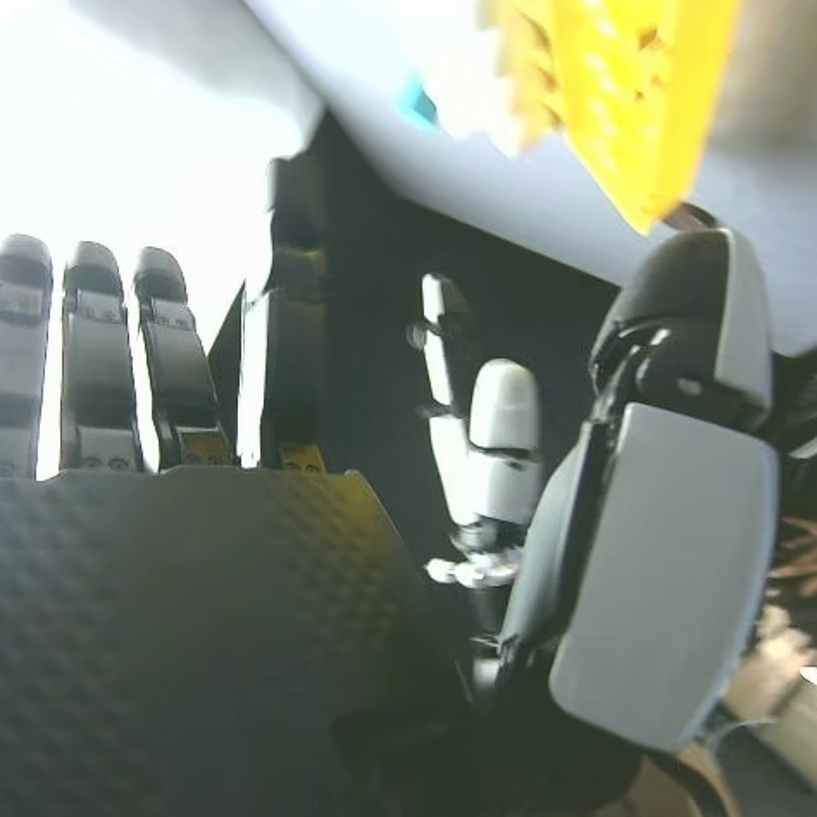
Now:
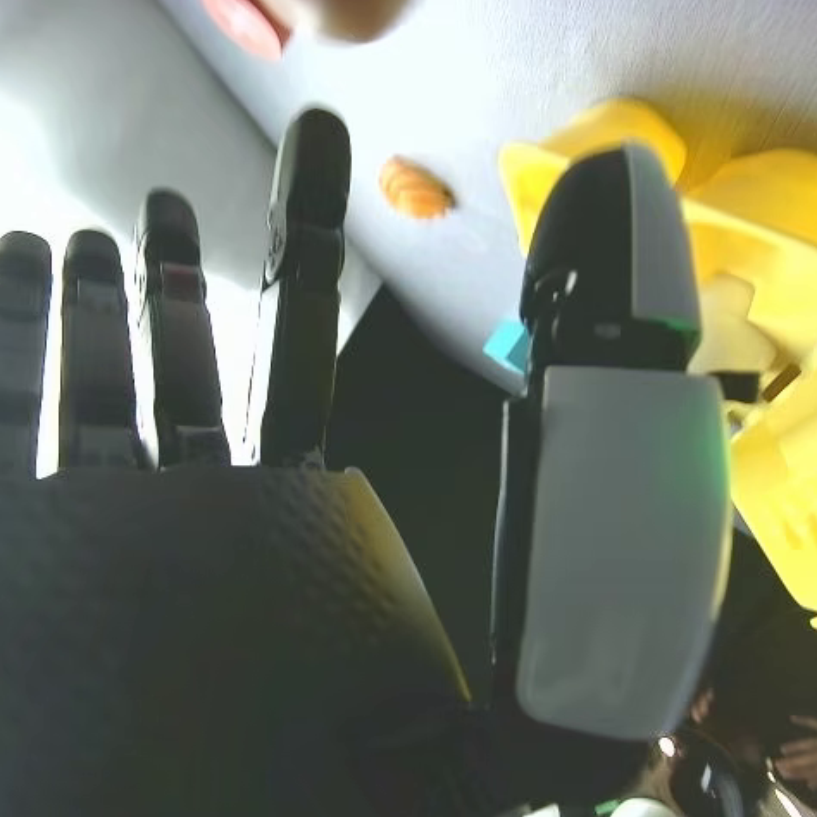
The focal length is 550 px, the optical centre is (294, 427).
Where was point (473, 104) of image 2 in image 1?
out of view
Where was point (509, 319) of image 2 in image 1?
[418, 87]
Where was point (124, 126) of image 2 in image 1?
out of view
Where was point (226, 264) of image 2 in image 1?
[178, 59]
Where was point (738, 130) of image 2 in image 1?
out of view
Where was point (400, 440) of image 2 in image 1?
[365, 272]
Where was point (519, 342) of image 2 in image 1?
[424, 97]
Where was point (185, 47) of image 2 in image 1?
out of view
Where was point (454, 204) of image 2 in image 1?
out of view
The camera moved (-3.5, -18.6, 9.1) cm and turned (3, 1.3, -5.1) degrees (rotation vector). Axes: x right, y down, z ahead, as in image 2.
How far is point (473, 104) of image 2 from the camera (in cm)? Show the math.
In image 1: out of view, so can't triangulate
Estimated depth ≈ 18.7 cm
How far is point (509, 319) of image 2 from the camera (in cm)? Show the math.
In image 1: (418, 87)
Lens distortion: too large to triangulate
Estimated depth ≈ 40.3 cm
